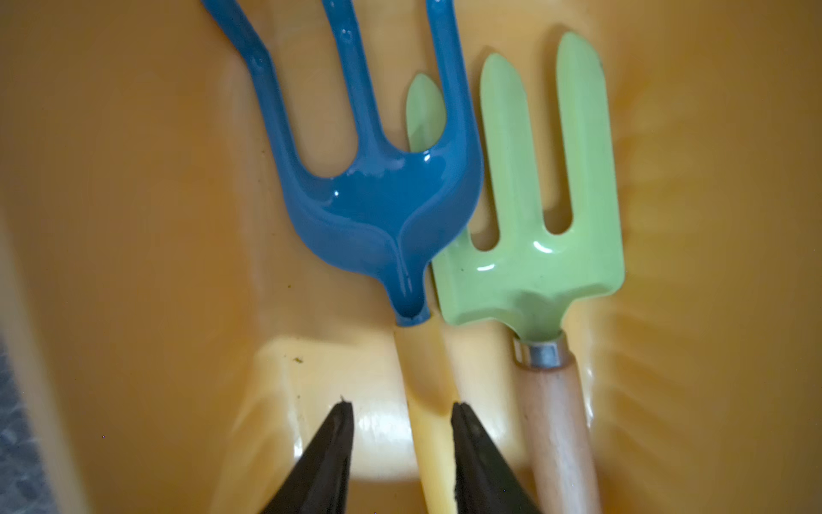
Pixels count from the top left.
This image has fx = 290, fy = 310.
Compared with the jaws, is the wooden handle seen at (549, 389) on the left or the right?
right
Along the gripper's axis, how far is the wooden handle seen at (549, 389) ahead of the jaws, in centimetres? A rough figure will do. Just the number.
1
